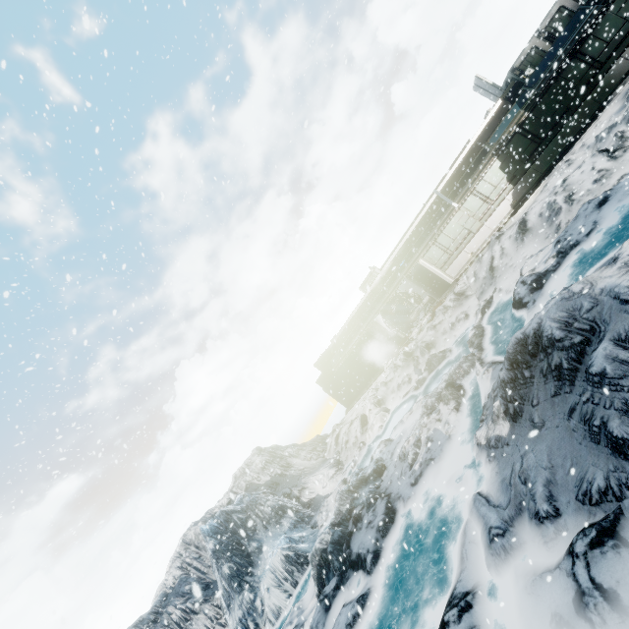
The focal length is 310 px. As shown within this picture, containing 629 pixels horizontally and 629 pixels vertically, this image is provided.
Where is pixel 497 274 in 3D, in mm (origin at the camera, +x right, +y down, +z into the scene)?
(9202, -1998, 15789)

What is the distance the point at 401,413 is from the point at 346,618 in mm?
10385

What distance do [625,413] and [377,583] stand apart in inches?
316

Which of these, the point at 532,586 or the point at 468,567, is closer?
the point at 532,586

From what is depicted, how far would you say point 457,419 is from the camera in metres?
10.8

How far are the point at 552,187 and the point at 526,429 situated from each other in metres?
14.1

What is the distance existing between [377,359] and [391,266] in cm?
742

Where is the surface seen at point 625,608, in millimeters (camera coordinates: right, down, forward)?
(3854, 3647, 3896)

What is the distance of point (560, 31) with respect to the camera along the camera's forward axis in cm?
1669

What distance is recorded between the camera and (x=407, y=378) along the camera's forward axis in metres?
18.8

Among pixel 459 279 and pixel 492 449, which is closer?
pixel 492 449

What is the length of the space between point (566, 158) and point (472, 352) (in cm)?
1208

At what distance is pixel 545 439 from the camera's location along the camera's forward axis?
6156mm

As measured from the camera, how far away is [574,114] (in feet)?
52.9

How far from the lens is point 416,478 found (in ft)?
34.5

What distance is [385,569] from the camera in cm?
912

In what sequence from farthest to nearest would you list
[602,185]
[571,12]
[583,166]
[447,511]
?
1. [571,12]
2. [583,166]
3. [602,185]
4. [447,511]

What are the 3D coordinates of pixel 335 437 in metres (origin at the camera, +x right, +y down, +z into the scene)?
(1.59, 9.28, 23.67)

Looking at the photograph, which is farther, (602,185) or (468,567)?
(602,185)

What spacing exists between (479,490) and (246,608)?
15215 mm

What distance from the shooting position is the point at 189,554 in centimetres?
2194

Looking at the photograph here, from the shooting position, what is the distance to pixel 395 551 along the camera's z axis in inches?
368

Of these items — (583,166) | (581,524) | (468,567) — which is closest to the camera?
(581,524)
